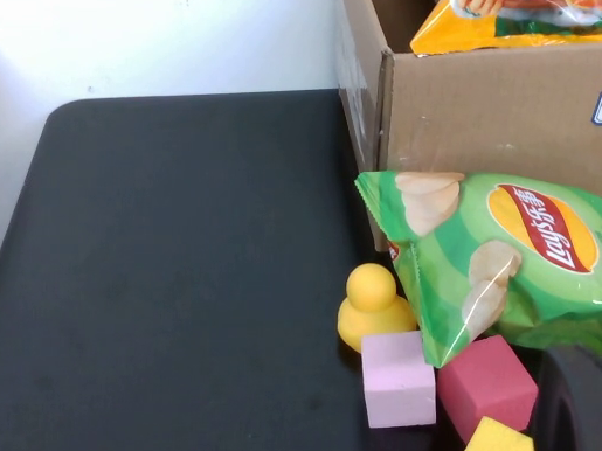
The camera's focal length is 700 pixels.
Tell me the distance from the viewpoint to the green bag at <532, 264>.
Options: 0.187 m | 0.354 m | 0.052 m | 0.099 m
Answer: 0.354 m
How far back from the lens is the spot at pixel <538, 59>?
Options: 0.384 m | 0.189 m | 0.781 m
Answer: 0.384 m
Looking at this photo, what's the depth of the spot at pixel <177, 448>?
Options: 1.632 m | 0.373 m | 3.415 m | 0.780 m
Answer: 0.373 m
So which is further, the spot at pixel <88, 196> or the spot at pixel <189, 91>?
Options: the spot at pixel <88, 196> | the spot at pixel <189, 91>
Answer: the spot at pixel <189, 91>
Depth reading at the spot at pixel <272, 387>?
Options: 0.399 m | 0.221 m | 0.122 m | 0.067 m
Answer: 0.399 m
